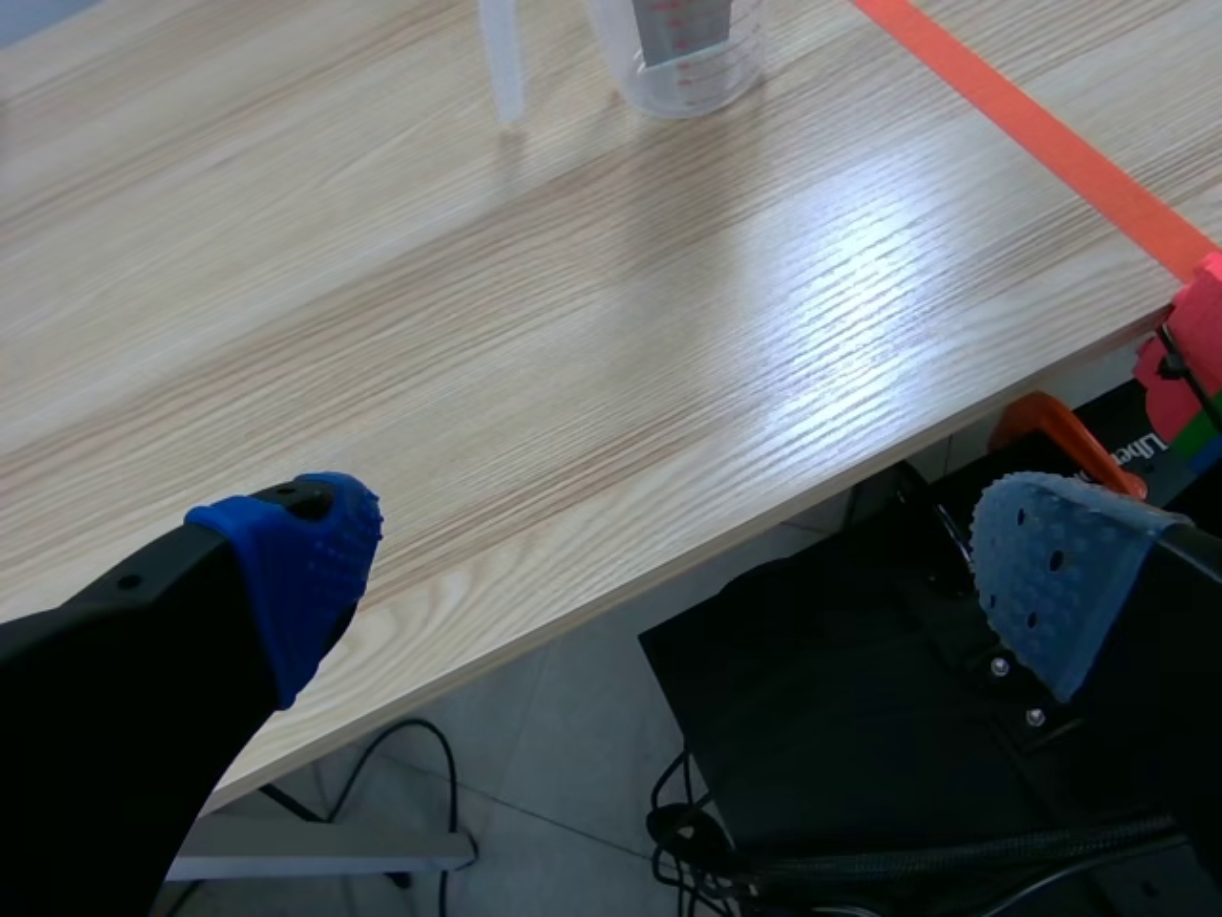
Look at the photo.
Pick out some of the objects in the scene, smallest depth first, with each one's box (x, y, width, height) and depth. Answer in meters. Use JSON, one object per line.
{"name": "orange tape strip", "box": [853, 0, 365, 283], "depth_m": 0.278}
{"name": "clear plastic cup", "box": [479, 0, 289, 122], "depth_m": 0.333}

